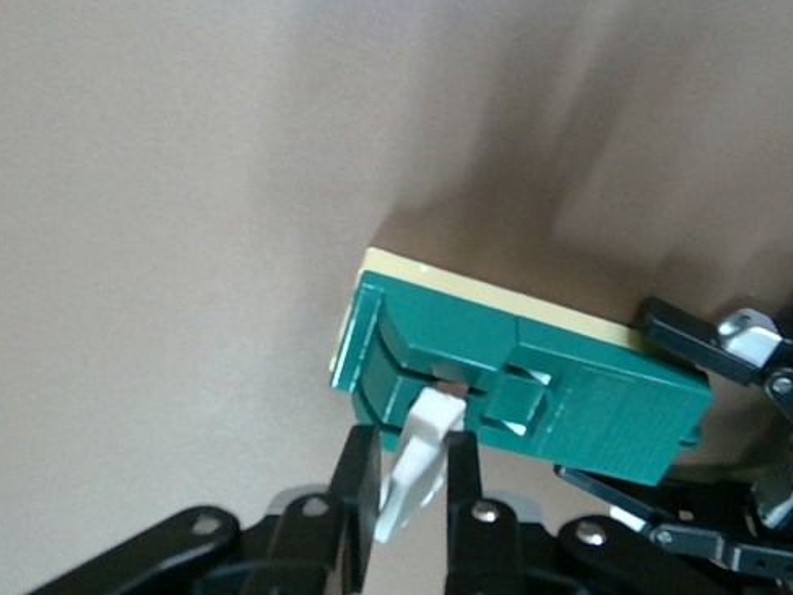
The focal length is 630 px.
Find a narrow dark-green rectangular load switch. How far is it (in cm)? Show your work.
Position in the image: (564, 386)
Edge pixels: (342, 335), (692, 445)
Size in pixels = √((692 - 342)² + (445 - 335)²) = 367 px
True size ≈ 11.9 cm
Distance = focal length × true size / size in pixels = 630 × 11.9 / 367 = 20.4 cm
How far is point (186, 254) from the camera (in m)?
0.217
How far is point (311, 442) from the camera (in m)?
0.247
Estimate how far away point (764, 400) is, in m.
0.225
